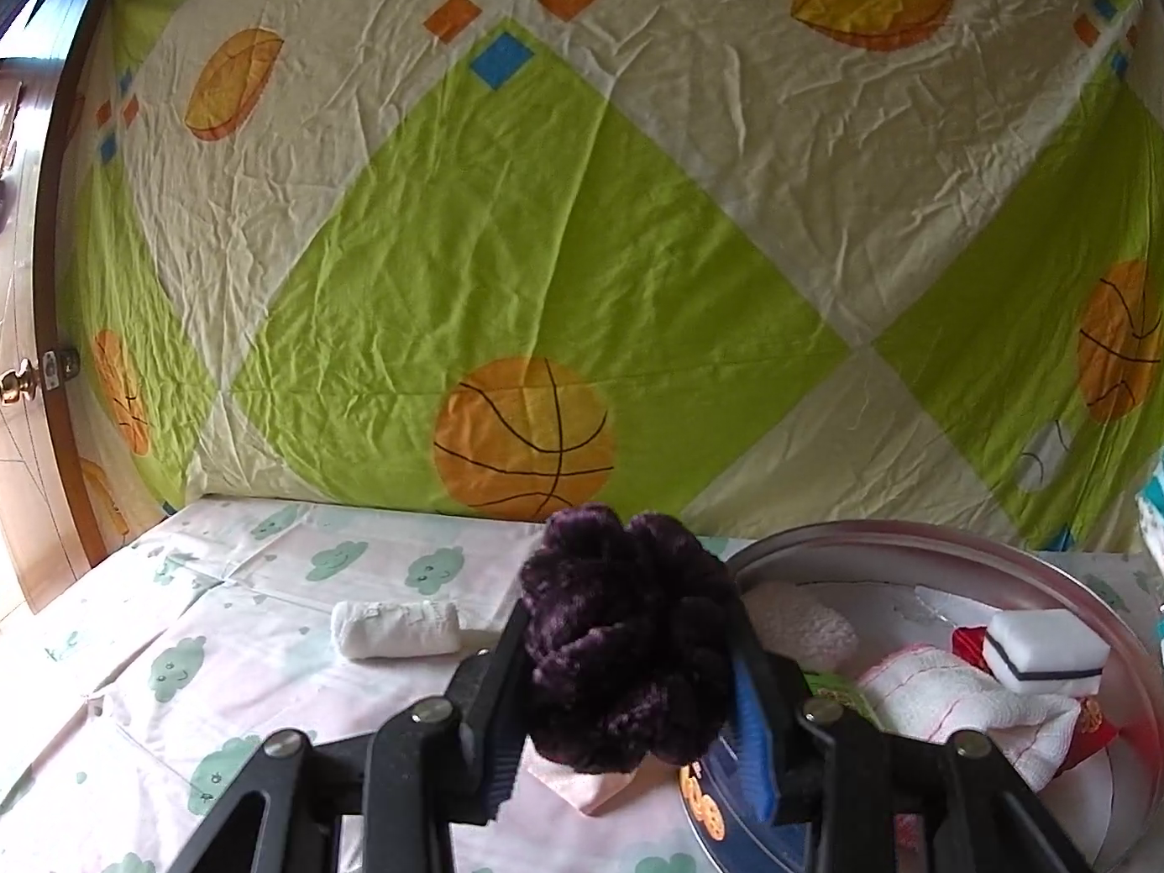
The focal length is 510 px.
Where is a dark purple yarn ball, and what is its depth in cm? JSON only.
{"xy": [631, 641], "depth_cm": 9.2}
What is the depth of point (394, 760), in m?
0.064
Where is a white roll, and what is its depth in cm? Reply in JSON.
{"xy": [395, 628], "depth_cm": 26.9}
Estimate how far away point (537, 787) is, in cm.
20.4
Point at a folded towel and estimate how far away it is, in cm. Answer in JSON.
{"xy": [962, 691], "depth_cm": 17.9}
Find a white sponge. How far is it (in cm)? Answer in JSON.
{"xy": [1046, 649], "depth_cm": 17.3}
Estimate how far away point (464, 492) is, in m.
0.417
